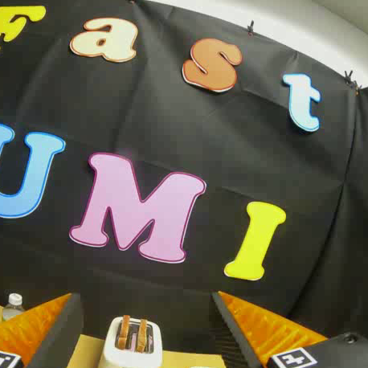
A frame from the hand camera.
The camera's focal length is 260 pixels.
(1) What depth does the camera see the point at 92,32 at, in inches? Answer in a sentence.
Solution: In this image, the depth of the point at 92,32 is roughly 29.3 inches.
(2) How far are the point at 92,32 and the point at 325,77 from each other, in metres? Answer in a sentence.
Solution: distance from the point at 92,32 to the point at 325,77 is roughly 1.010 metres
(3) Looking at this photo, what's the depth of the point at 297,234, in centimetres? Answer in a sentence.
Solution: The distance between the lens and the point at 297,234 is 90.5 centimetres.
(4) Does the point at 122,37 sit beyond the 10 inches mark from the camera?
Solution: yes
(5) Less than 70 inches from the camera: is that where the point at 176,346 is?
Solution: yes
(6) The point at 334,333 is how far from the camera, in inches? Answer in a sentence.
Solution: The point at 334,333 has a depth from the camera of 30.1 inches.
